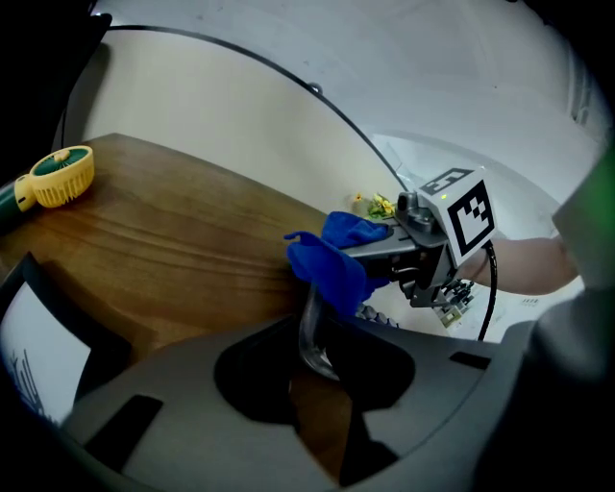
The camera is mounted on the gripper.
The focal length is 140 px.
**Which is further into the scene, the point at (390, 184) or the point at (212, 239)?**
point at (390, 184)

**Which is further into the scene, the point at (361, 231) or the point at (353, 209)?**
point at (353, 209)

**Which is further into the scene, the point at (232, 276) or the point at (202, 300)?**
point at (232, 276)

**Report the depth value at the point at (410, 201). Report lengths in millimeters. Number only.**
142

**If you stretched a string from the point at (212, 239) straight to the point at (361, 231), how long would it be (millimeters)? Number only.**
163

